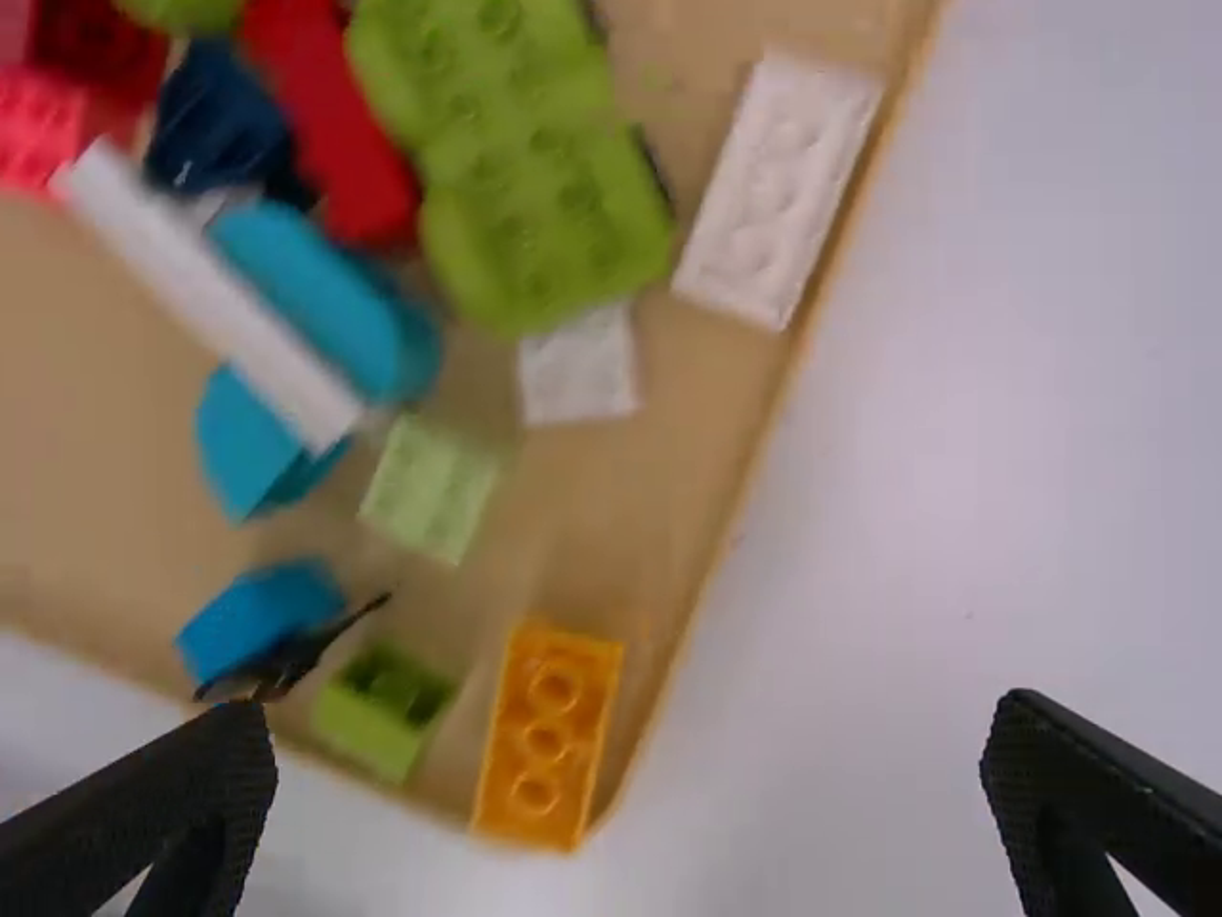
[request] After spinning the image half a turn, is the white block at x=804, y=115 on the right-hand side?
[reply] no
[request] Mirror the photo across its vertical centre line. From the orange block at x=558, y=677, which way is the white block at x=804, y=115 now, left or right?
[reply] left
